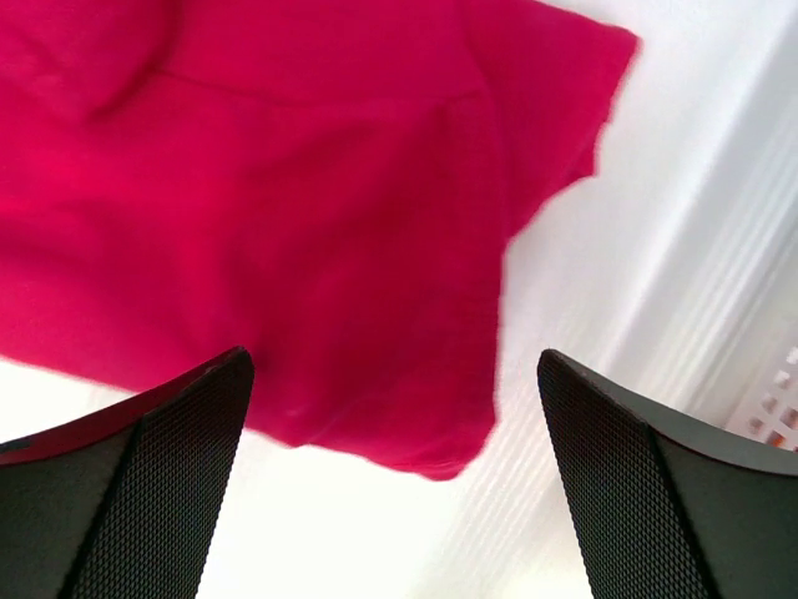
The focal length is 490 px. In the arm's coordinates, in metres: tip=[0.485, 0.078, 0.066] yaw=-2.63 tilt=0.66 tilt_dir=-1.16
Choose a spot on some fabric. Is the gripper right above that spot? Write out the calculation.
Fabric: at (297, 181)
Going straight down, the gripper lands at: (387, 330)
Error right in the picture ≈ -0.031 m
Error up in the picture ≈ 0.053 m
Picture right, in the arm's axes = (cos(yaw), sin(yaw)) = (cos(-2.63), sin(-2.63)) = (-0.872, -0.490)
Picture up, in the arm's axes = (-sin(yaw), cos(yaw)) = (0.490, -0.872)
Move = error right * picture right + error up * picture up = -0.031 * (-0.872, -0.490) + 0.053 * (0.490, -0.872) = (0.053, -0.031) m
Target = tip + move = (0.485, 0.078) + (0.053, -0.031) = (0.538, 0.047) m
Distance to move = sqrt(0.053^2 + (-0.031)^2) = 0.061 m
Lined up (within 0.02 m)? 0.061 >= 0.02, so no
